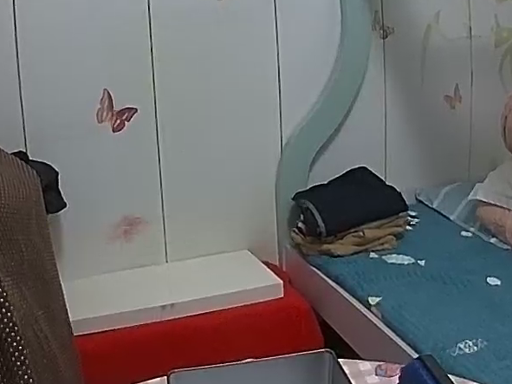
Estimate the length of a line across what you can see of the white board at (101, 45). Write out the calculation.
Actual span ≈ 39.1 cm
Edges: (20, 51), (149, 43)
Apparent span = √((149 - 20)² + (51 - 43)²) = 129 px
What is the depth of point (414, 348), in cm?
106.5
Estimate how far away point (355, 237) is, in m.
1.534
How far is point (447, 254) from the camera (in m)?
1.461
